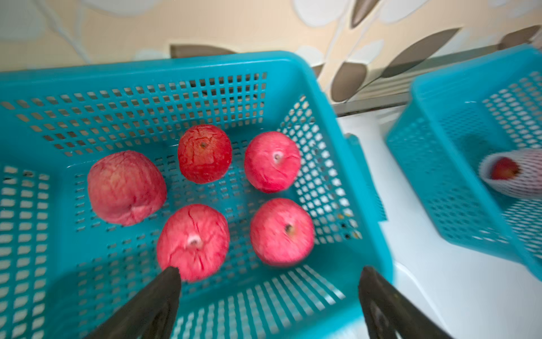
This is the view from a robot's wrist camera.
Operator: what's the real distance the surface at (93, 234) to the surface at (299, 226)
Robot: about 23.7 centimeters
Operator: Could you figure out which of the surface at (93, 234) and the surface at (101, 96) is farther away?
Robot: the surface at (93, 234)
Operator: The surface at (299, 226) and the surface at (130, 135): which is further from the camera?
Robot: the surface at (130, 135)
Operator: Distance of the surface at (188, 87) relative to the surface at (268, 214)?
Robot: about 15.9 centimeters
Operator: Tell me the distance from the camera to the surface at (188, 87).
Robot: about 21.3 centimeters
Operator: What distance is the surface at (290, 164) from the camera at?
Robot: about 22.4 centimeters
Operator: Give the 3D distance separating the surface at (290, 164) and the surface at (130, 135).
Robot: about 20.1 centimeters
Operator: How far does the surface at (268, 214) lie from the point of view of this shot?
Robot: about 19.8 centimeters
